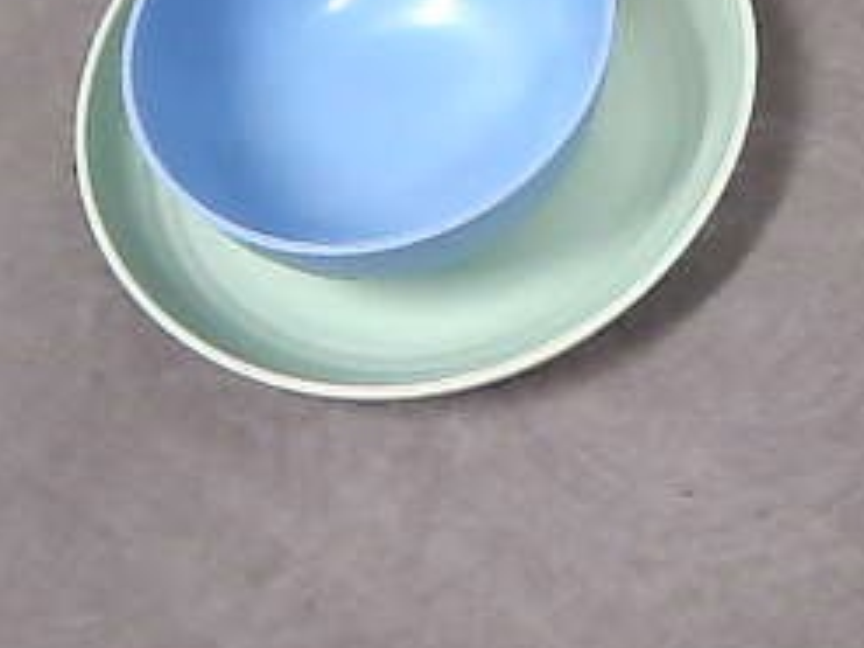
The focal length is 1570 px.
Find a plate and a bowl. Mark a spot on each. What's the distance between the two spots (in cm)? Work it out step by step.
Plate: at (655, 134), depth ≈ 44.9 cm
Bowl: at (365, 36), depth ≈ 47.2 cm
Difference in the image plane ≈ 9.0 cm
Depth difference = 47.2 - 44.9 = 2.3 cm
Distance = sqrt(difference in the image plane^2 + depth difference^2) = sqrt(9.0^2 + 2.3^2) = 9.3 cm
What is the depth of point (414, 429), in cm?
43.9
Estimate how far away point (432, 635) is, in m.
0.416
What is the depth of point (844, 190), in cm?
43.8
